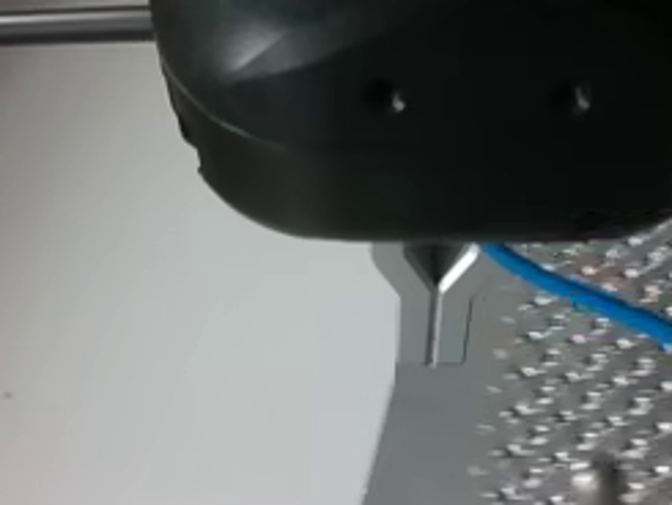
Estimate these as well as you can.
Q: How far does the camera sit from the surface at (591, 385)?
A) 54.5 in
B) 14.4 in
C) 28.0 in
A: B
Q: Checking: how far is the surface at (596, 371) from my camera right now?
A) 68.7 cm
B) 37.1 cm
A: B
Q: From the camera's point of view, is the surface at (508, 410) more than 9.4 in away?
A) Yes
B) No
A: A
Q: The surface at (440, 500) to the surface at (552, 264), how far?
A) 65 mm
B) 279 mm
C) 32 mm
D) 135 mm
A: D
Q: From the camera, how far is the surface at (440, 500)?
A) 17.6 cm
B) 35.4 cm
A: B
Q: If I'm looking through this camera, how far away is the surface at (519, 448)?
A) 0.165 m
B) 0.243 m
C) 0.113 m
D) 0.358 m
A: D
